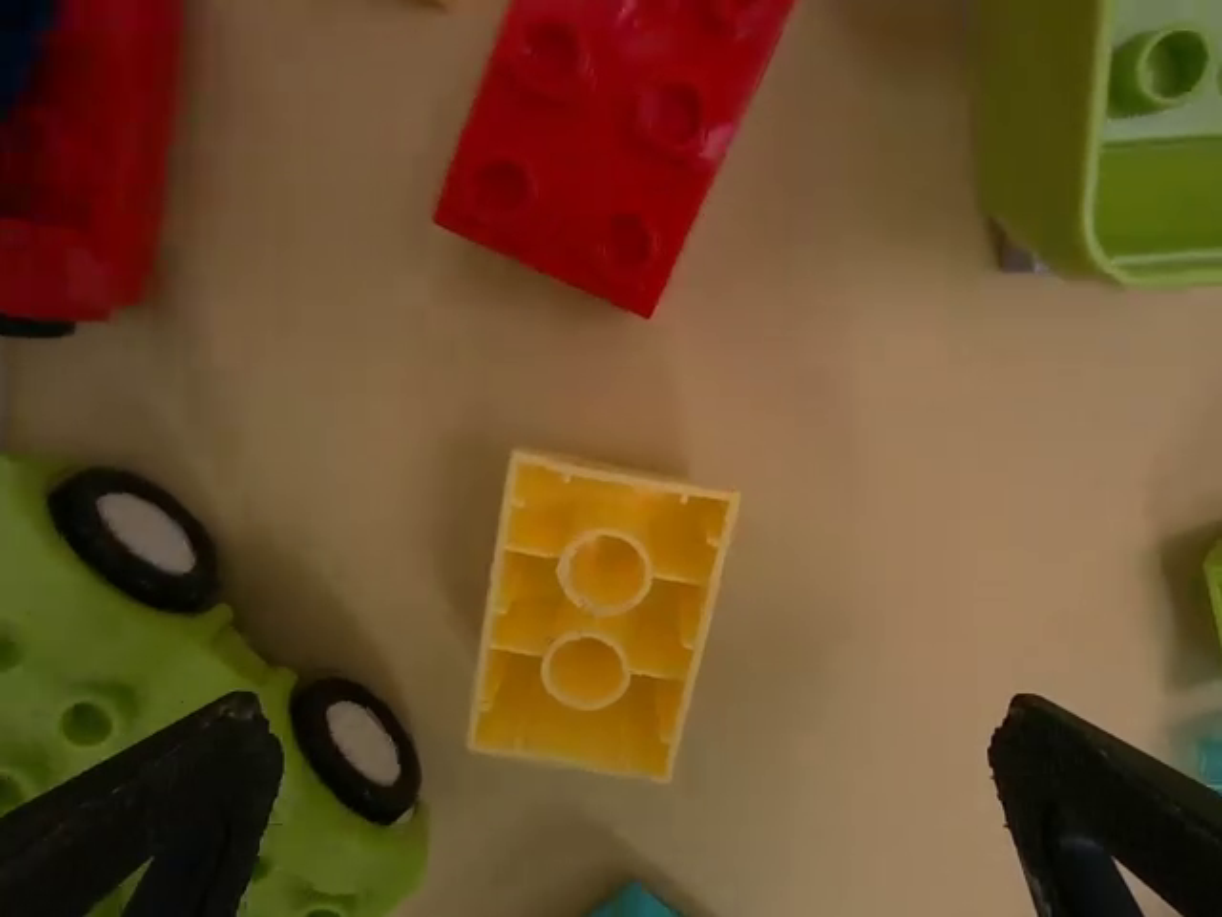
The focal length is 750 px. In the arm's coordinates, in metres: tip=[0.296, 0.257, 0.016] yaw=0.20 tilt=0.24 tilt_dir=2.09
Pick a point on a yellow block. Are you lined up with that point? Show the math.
Yellow block: at (602, 616)
Going straight down, the gripper lands at: (640, 667)
Gap right in the picture ~ -0.005 m
Gap up in the picture ~ 0.008 m
Picture right, in the arm's axes = (cos(yaw), sin(yaw)) = (cos(0.20), sin(0.20)) = (0.980, 0.199)
Picture up, in the arm's axes = (-sin(yaw), cos(yaw)) = (-0.199, 0.980)
Move = gap right * picture right + gap up * picture up = -0.005 * (0.980, 0.199) + 0.008 * (-0.199, 0.980) = (-0.006, 0.007) m
Target = tip + move = (0.296, 0.257) + (-0.006, 0.007) = (0.290, 0.264) m
Length of the move = sqrt((-0.006)**2 + 0.007**2) = 0.009 m
Lined up (within 0.02 m)? 0.009 < 0.02, so yes
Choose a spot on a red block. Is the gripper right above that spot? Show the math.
Red block: at (615, 134)
Going straight down, the gripper lands at: (640, 667)
Gap right in the picture ~ -0.003 m
Gap up in the picture ~ 0.075 m
Picture right, in the arm's axes = (cos(yaw), sin(yaw)) = (cos(0.20), sin(0.20)) = (0.980, 0.199)
Picture up, in the arm's axes = (-sin(yaw), cos(yaw)) = (-0.199, 0.980)
Move = gap right * picture right + gap up * picture up = -0.003 * (0.980, 0.199) + 0.075 * (-0.199, 0.980) = (-0.018, 0.073) m
Target = tip + move = (0.296, 0.257) + (-0.018, 0.073) = (0.278, 0.330) m
Length of the move = sqrt((-0.018)**2 + 0.073**2) = 0.075 m
Lined up (within 0.02 m)? 0.075 >= 0.02, so no
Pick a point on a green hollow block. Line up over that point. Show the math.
Green hollow block: at (1051, 155)
Going straight down, the gripper lands at: (640, 667)
Gap right in the picture ~ 0.050 m
Gap up in the picture ~ 0.070 m
Picture right, in the arm's axes = (cos(yaw), sin(yaw)) = (cos(0.20), sin(0.20)) = (0.980, 0.199)
Picture up, in the arm's axes = (-sin(yaw), cos(yaw)) = (-0.199, 0.980)
Move = gap right * picture right + gap up * picture up = 0.050 * (0.980, 0.199) + 0.070 * (-0.199, 0.980) = (0.035, 0.079) m
Target = tip + move = (0.296, 0.257) + (0.035, 0.079) = (0.331, 0.336) m
Length of the move = sqrt(0.035**2 + 0.079**2) = 0.086 m
Lined up before the move (within 0.02 m)? 0.086 >= 0.02, so no
